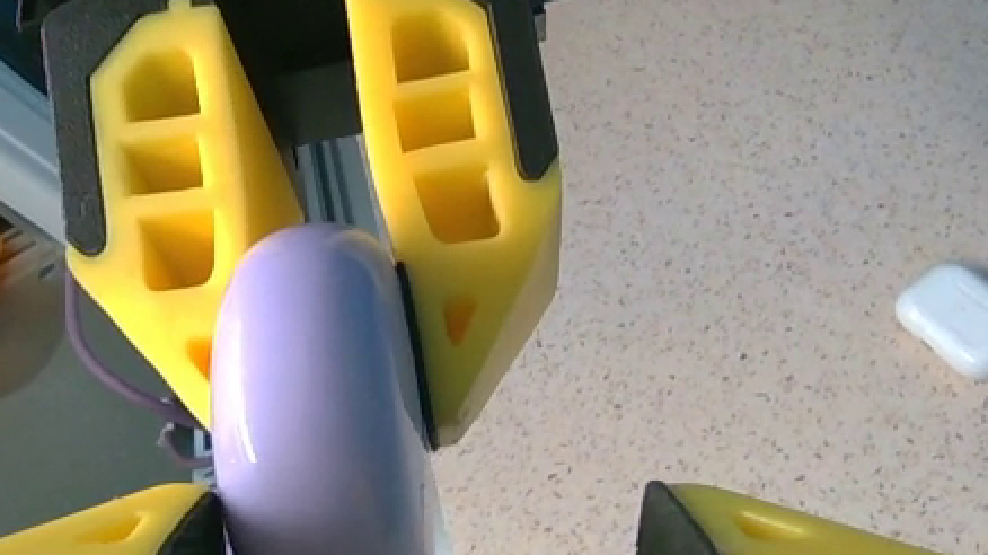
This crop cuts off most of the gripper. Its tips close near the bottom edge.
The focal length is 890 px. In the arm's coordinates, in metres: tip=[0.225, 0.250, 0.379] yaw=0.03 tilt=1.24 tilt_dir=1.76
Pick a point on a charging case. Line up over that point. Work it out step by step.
Charging case: at (971, 321)
Going straight down, the gripper lands at: (431, 528)
Offset right in the picture ≈ 0.127 m
Offset up in the picture ≈ 0.205 m
Picture right, in the arm's axes = (cos(yaw), sin(yaw)) = (cos(0.03), sin(0.03)) = (1.000, 0.030)
Picture up, in the arm's axes = (-sin(yaw), cos(yaw)) = (-0.030, 1.000)
Move = offset right × picture right + offset up × picture up = 0.127 × (1.000, 0.030) + 0.205 × (-0.030, 1.000) = (0.121, 0.209) m
New position = tip + move = (0.225, 0.250) + (0.121, 0.209) = (0.346, 0.459) m
Distance to move = √(0.121² + 0.209²) = 0.241 m
Already lined up (within 0.02 m)? 0.241 ≥ 0.02, so no
